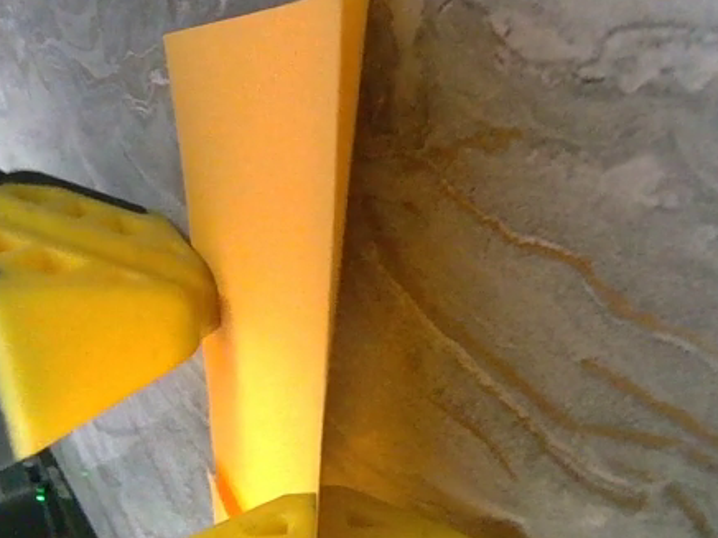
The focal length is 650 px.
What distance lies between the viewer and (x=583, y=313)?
7.0 centimetres

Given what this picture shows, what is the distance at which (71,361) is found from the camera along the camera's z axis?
0.367 feet

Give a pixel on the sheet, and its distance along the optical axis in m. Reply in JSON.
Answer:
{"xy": [275, 245], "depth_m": 0.111}

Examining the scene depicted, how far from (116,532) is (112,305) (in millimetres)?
262

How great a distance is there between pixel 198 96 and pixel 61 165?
5.60 inches

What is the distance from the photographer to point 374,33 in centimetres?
8.6

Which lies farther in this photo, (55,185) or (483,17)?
(55,185)

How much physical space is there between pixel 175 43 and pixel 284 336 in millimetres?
65

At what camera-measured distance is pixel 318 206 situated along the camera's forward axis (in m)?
0.098

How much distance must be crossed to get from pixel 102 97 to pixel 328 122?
0.119 metres

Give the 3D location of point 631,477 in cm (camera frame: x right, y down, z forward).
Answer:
(2.9, 2.2, 7.0)

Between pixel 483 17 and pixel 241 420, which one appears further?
pixel 241 420

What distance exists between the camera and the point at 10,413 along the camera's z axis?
10.8 centimetres

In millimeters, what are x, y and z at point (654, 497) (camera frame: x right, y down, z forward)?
(30, 24, 68)

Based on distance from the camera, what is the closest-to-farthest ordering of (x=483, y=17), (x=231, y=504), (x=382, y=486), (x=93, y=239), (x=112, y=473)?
(x=483, y=17) < (x=382, y=486) < (x=93, y=239) < (x=231, y=504) < (x=112, y=473)

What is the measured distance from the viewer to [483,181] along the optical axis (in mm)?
77

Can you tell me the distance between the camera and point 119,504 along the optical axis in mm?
299

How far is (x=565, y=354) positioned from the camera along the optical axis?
7.3 centimetres
